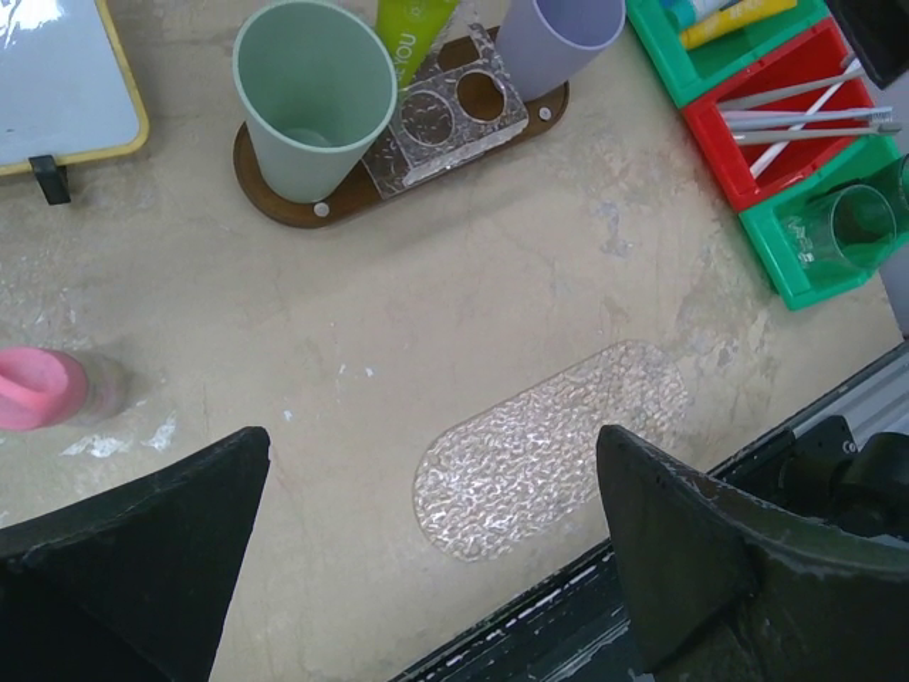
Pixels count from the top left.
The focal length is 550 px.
To line up with the mint-green plastic cup seen at <314, 71>, the gripper must shift left.
Ignoring sideways offset, the mint-green plastic cup seen at <314, 71> is ahead of the fingertips along the tool axis by 28.7 cm.
The lilac plastic cup seen at <547, 41> is located 35.1 cm from the end effector's fingertips.
